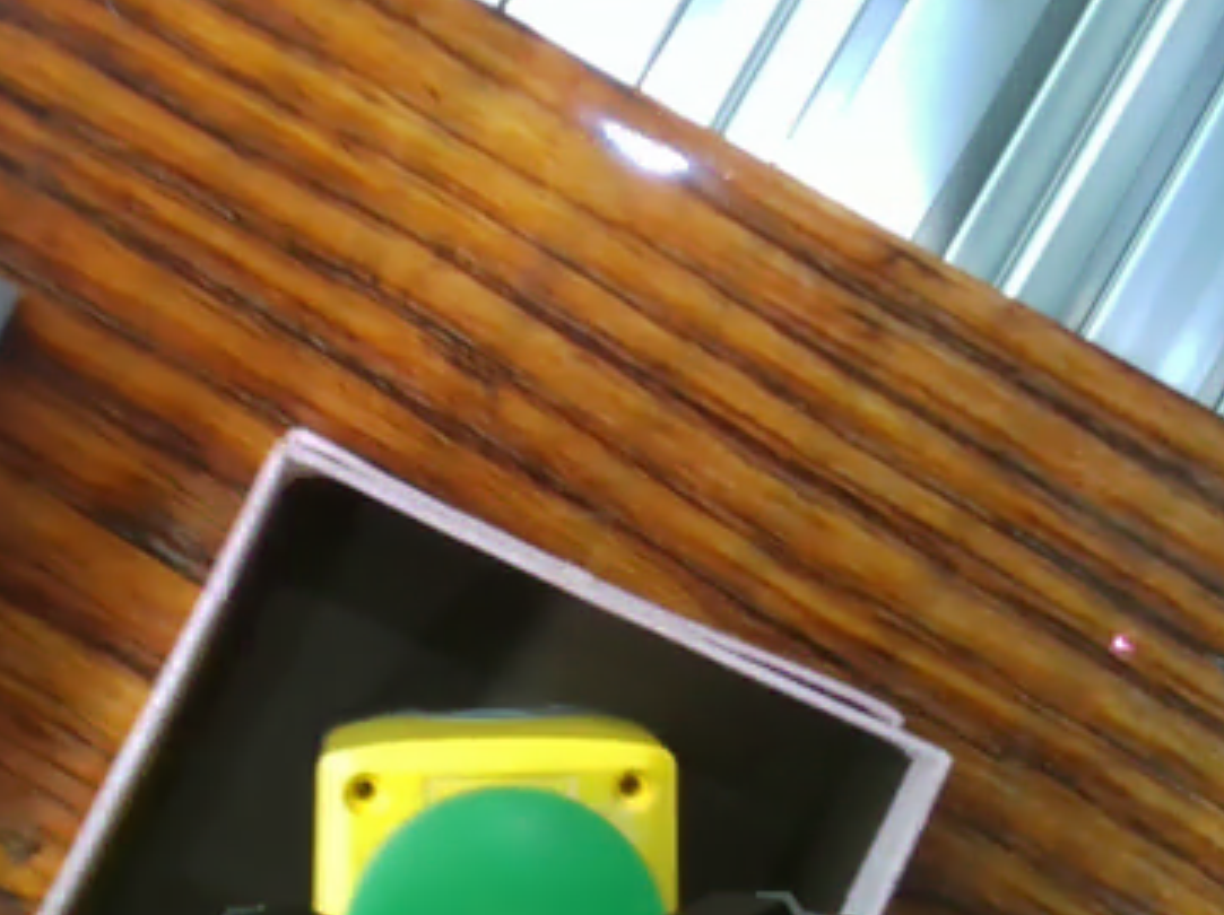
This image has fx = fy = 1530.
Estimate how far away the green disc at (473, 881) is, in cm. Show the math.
Real size ≈ 5.0 cm
Edge pixels: (359, 886), (647, 875)
Size in the image = sqrt((647 - 359)^2 + (886 - 875)^2) = 288 px
Depth = focal length * real size / size in the image = 1530 * 5.0 / 288 = 26.6 cm
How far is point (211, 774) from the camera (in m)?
0.354
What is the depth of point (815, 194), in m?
0.374
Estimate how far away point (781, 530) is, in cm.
36.9
